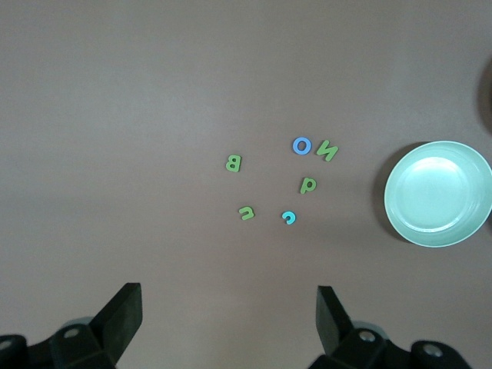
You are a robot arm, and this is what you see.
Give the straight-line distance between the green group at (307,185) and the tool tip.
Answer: 17.0 in.
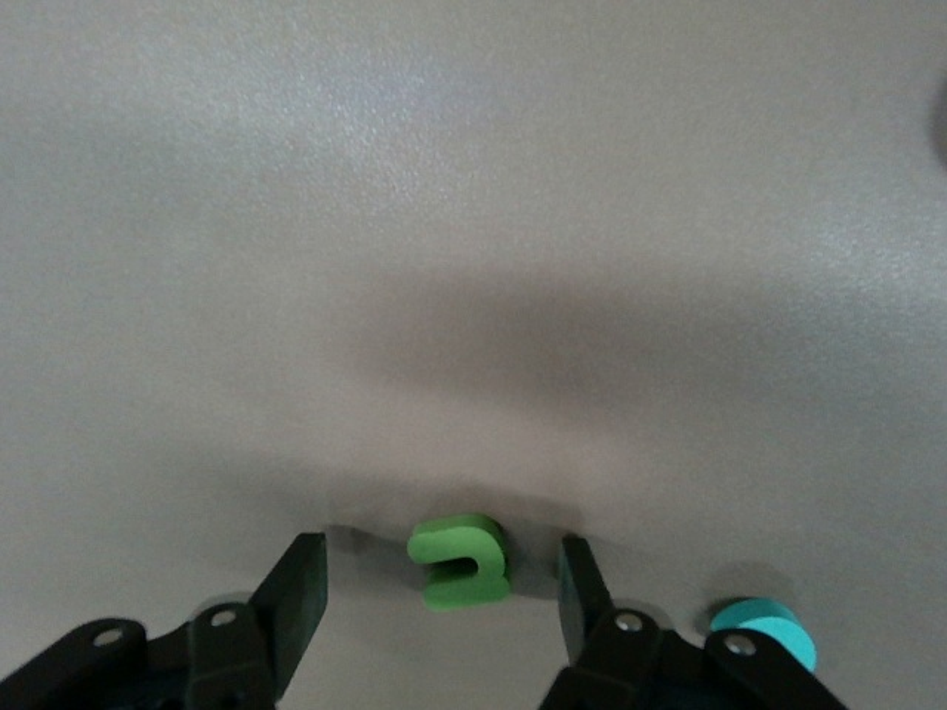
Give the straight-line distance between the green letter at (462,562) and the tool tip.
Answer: 0.5 in.
